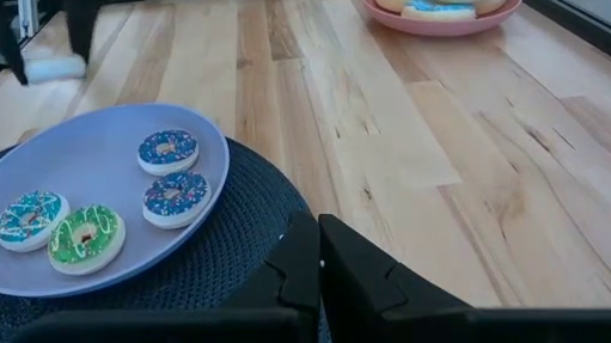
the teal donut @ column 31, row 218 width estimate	4.6 cm.
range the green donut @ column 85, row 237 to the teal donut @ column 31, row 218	5.0 cm.
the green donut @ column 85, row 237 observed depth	25.3 cm.
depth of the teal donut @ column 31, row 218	26.9 cm.
